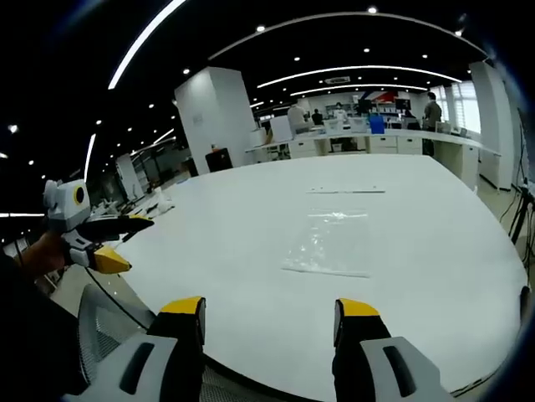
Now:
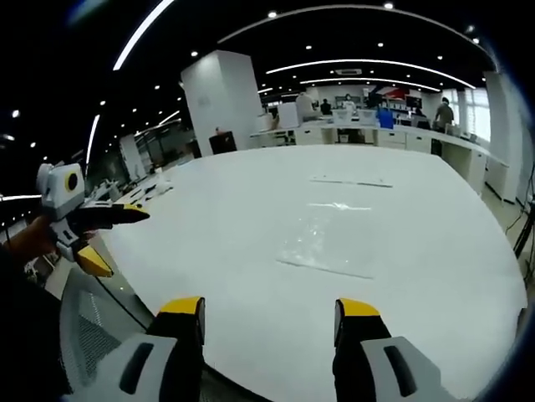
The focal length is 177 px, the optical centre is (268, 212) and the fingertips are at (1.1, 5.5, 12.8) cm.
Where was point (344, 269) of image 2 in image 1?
[345, 271]
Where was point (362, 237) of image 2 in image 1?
[360, 241]
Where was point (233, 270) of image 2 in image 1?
[239, 279]
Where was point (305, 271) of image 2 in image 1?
[307, 276]
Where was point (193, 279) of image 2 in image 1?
[198, 286]
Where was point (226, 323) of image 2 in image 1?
[229, 327]
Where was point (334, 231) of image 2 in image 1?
[334, 238]
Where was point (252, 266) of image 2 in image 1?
[258, 275]
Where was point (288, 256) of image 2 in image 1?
[292, 264]
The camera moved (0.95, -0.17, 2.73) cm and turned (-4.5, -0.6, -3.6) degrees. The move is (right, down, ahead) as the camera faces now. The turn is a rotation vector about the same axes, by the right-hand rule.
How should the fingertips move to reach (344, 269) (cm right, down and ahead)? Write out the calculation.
Match in image 1: (345, 271)
Lens distortion: too large to triangulate
Depth: about 26.5 cm
Right of the camera: about 12.8 cm
Down from the camera: about 9.4 cm
Offset = (right, down, depth) - fingertips = (12.8, 9.4, 26.5) - (1.1, 5.5, 12.8) = (11.7, 3.9, 13.7) cm
Would closing now pinch that exact spot? no
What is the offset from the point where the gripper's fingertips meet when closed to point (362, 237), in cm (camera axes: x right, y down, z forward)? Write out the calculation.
Match in image 1: (360, 241)
Lens distortion: too large to triangulate
Depth: about 31.7 cm
Right of the camera: about 18.9 cm
Down from the camera: about 4.9 cm
Offset = (right, down, depth) - fingertips = (18.9, 4.9, 31.7) - (1.1, 5.5, 12.8) = (17.8, -0.6, 18.9) cm
Would closing now pinch that exact spot? no
